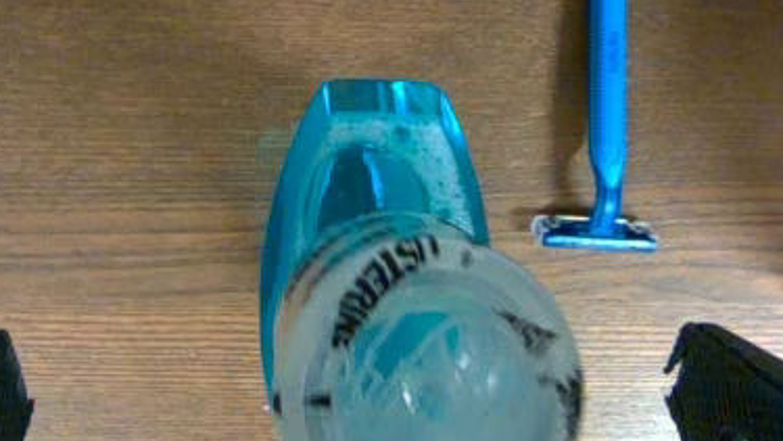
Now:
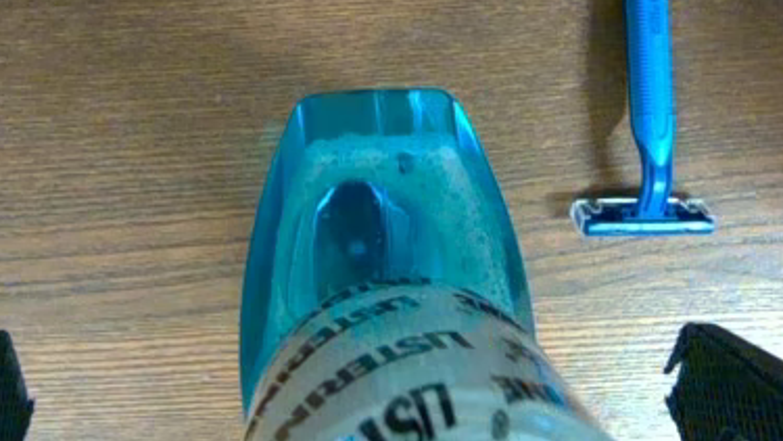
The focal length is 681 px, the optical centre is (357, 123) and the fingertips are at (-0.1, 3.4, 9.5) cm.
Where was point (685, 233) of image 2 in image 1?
[632, 250]
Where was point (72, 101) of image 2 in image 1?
[92, 93]
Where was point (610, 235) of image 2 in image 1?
[565, 247]
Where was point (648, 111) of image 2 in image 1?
[604, 139]
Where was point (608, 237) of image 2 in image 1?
[563, 250]
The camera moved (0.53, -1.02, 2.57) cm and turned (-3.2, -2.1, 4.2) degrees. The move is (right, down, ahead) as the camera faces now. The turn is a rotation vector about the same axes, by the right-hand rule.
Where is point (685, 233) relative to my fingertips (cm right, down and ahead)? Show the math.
Match in image 1: (632, 250)
Lens distortion: small
Without the rotation = (632, 250) rotated by (3.2, 2.1, -4.2) degrees = (666, 191)
Disparity in y = 191 − 233 = -42 px
Pixels from centre = 191 − 123 = 68 px
Depth = (focal length × move down − pixels from centre × move ahead) ÷ disparity = (681 × (-1.02) − 68 × 2.57) ÷ (-42) = (-694.62 − 174.76) ÷ (-42) = -869.38 ÷ (-42) = 20.7 cm
Right of the camera = (x − centre x) × depth ÷ focal length = (685 − 357) × 20.7 ÷ 681 = 10.0 cm
Down from the camera = (y − centre y) × depth ÷ focal length = (233 − 123) × 20.7 ÷ 681 = 3.3 cm
Offset = (right, down, depth) − fingertips = (10.0, 3.3, 20.7) − (-0.1, 3.4, 9.5) = (10.1, -0.1, 11.2) cm
Between the fingers? no
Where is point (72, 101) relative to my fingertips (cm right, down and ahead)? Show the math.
Match in image 1: (92, 93)
Lens distortion: small
Without the rotation = (92, 93) rotated by (3.2, 2.1, -4.2) degrees = (117, 74)
Disparity in x = 117 − 72 = 45 px
Pixels from centre = 117 − 357 = -240 px
Depth = (focal length × move right − pixels from centre × move ahead) ÷ disparity = (681 × 0.53 − (-240) × 2.57) ÷ 45 = (360.93 − (-616.8)) ÷ 45 = 977.73 ÷ 45 = 21.7 cm
Right of the camera = (x − centre x) × depth ÷ focal length = (72 − 357) × 21.7 ÷ 681 = -9.1 cm
Down from the camera = (y − centre y) × depth ÷ focal length = (101 − 123) × 21.7 ÷ 681 = -0.7 cm
Offset = (right, down, depth) − fingertips = (-9.1, -0.7, 21.7) − (-0.1, 3.4, 9.5) = (-9.0, -4.1, 12.2) cm
Between the fingers? no
